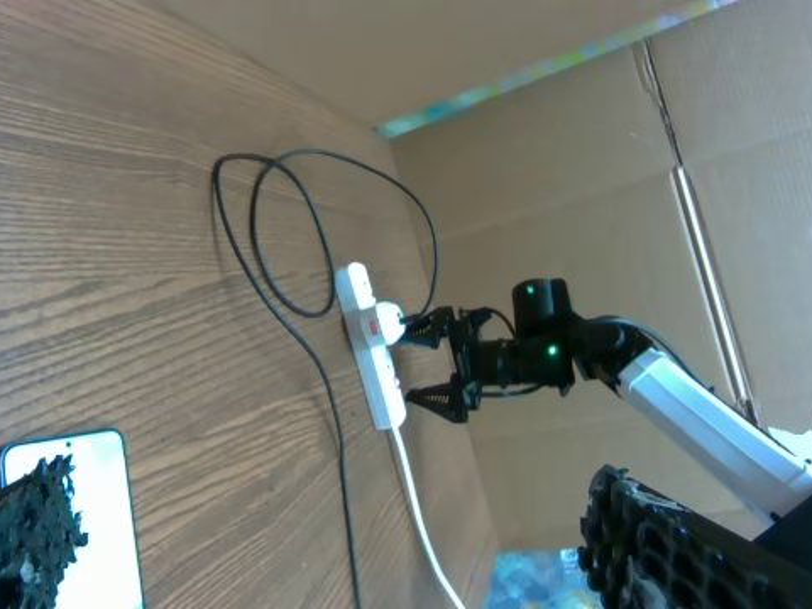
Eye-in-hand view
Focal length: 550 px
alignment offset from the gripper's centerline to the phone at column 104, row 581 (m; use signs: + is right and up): -0.126, -0.192
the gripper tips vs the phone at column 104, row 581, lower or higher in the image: higher
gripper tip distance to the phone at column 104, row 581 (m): 0.264
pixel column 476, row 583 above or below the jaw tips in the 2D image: below
